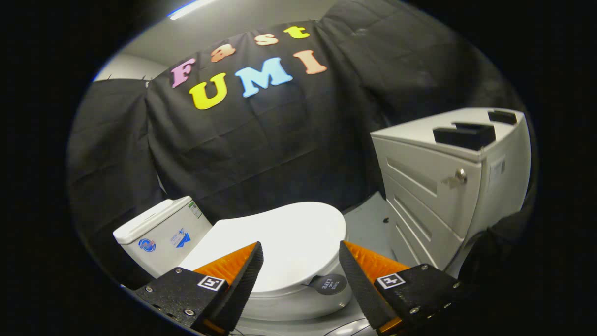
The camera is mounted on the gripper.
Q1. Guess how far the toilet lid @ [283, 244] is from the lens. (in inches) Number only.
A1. 12.1

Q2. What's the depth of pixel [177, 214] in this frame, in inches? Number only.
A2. 14.9

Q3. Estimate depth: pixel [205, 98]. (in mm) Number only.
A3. 920

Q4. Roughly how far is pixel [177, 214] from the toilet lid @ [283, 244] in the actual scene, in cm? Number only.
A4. 35.9

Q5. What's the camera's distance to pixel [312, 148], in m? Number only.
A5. 1.043

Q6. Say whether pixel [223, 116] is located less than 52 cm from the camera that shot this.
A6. no

